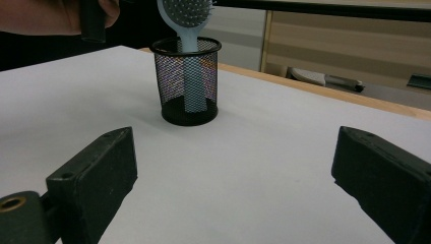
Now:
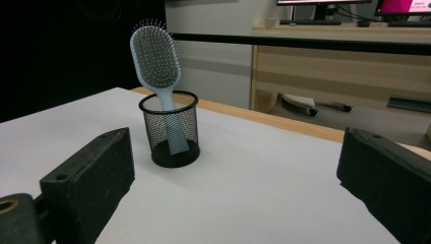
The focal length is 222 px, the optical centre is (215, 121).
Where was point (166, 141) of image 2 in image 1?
[181, 97]
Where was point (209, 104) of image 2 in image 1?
[224, 66]
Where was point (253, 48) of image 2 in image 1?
[266, 17]
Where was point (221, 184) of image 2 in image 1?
[244, 146]
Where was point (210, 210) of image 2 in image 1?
[235, 173]
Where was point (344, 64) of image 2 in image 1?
[364, 37]
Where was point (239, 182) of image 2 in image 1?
[266, 144]
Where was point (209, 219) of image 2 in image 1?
[235, 182]
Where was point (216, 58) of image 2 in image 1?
[225, 27]
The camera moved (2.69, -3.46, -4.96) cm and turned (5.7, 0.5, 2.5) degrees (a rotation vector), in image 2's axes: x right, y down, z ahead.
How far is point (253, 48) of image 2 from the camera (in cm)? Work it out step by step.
In image 1: (266, 17)
Lens distortion: small
Corrected for the turn = (266, 17) rotated by (-5.7, -0.5, -2.5) degrees = (258, 41)
Parallax in y = 41 - 48 = -7 px, too small to triangulate
Depth by eye ≈ 147.9 cm
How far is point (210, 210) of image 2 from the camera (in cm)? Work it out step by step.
In image 1: (235, 173)
Lens distortion: small
Corrected for the turn = (235, 173) rotated by (-5.7, -0.5, -2.5) degrees = (236, 196)
Parallax in x = 236 - 210 = 26 px
Pixels from centre = 236 - 215 = 21 px
Depth = (focal length · move right - pixels from centre · move ahead) / parallax = (222 · 2.69 - 21 · (-4.96)) / 26 = (597.18 - (-104.16)) / 26 = 701.34 / 26 = 27.0 cm
